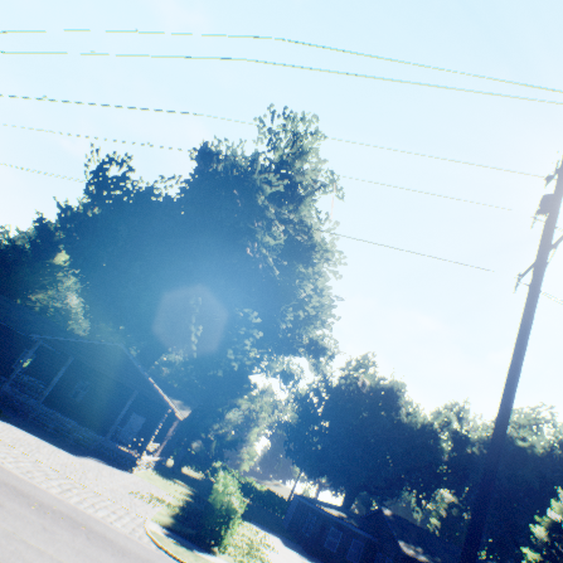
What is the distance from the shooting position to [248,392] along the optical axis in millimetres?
42402

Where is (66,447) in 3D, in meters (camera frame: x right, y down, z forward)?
(-12.10, 9.38, 22.41)

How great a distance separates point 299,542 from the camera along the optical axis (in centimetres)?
3454

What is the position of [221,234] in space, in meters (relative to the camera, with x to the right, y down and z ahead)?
(-4.93, -3.73, 33.14)

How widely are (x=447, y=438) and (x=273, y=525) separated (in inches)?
851

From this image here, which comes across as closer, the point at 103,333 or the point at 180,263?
the point at 180,263

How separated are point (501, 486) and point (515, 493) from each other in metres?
1.89

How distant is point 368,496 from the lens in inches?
2265

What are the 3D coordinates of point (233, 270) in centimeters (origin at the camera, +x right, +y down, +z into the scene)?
(-402, -88, 3395)

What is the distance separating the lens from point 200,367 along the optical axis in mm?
40828

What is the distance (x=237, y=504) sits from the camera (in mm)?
16724

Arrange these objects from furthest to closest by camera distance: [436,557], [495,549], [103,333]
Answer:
[103,333], [495,549], [436,557]

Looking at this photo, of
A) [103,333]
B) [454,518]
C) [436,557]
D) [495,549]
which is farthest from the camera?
[103,333]

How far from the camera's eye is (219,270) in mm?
32995

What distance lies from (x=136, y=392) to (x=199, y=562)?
15139mm

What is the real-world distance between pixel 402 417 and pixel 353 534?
2190cm

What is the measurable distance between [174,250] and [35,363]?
14.1 metres

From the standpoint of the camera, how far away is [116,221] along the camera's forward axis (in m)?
31.7

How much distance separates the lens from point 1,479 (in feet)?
39.5

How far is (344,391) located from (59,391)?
39.2m

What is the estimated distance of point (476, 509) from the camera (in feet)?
17.0

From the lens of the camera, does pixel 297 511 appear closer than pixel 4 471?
No

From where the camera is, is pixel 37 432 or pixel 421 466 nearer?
pixel 37 432
